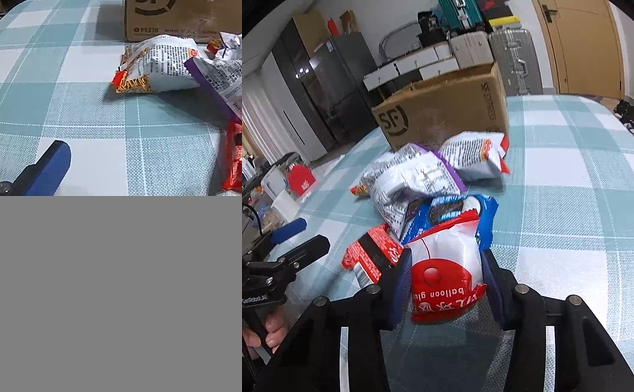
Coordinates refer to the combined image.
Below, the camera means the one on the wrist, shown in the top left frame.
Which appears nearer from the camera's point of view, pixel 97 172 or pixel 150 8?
pixel 97 172

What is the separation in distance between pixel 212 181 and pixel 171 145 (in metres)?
0.045

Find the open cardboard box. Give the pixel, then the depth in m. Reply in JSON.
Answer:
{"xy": [192, 4], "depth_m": 0.238}

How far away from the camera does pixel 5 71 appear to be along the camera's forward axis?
24.7cm

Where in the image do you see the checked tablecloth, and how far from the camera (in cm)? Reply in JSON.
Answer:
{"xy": [61, 79], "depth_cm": 23.2}

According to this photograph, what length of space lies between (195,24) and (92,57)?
0.142m

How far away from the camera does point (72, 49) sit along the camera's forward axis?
27.6 centimetres

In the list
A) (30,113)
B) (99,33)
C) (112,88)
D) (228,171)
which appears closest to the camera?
(228,171)

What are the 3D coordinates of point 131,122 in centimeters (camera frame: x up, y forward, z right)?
(-2.2, 18.8, 0.9)

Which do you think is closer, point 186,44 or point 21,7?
point 186,44

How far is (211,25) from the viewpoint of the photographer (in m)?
0.258

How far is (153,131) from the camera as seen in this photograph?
179mm

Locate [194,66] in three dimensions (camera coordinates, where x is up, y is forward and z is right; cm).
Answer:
(2.6, 16.6, 6.0)

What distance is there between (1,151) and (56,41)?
181 millimetres

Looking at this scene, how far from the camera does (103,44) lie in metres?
0.282

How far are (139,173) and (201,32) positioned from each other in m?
0.209

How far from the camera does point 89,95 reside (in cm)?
21.3

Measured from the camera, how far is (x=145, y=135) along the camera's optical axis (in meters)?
0.177

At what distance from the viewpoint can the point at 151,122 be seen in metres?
0.187
